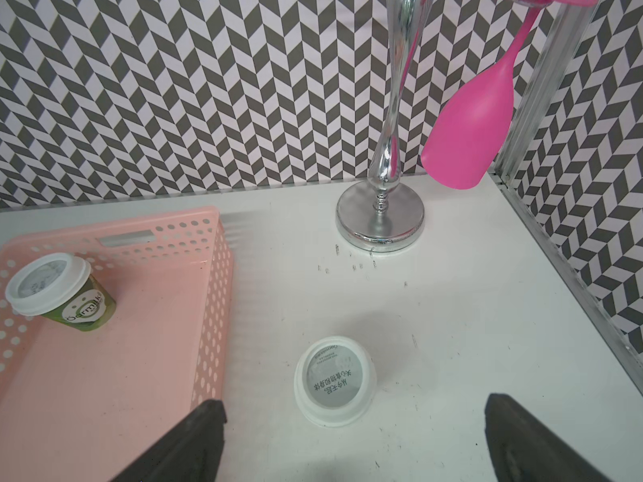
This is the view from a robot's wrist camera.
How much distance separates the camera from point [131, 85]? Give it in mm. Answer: 415
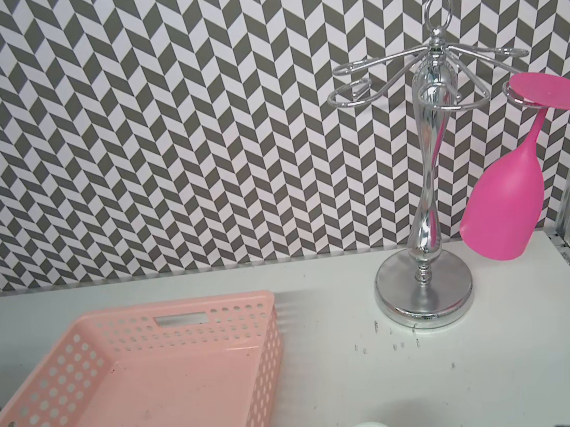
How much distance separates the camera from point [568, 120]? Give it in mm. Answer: 471
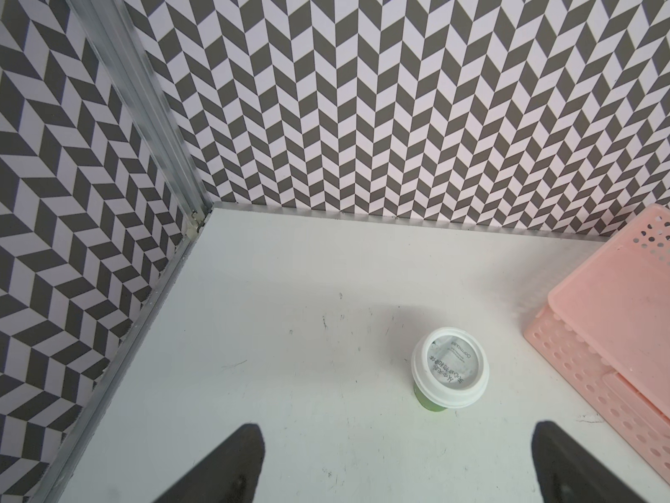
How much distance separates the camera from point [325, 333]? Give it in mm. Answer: 351
